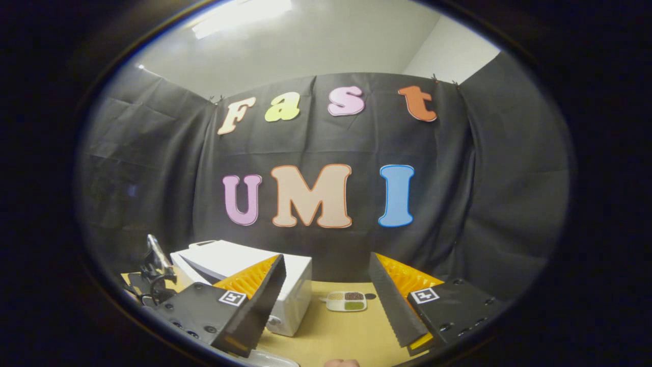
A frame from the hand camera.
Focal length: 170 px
Input: Would you say the point at (207, 138) is behind the point at (345, 269), depth-wise, from the camera's view?
Output: yes
Input: Would you say the point at (418, 165) is behind the point at (207, 232), depth-wise, from the camera's view?
Output: no
Input: Would you say the point at (372, 231) is behind the point at (204, 123), depth-wise, from the camera's view?
Output: no
Input: What is the direct line distance between the point at (372, 231) and the point at (229, 254)?
Output: 0.587 meters
Input: How far is it from the point at (207, 138) over to the point at (204, 123)?
Output: 0.169 meters
Input: Is the separation between the point at (229, 254) and the camera under 0.2 meters?
Output: no
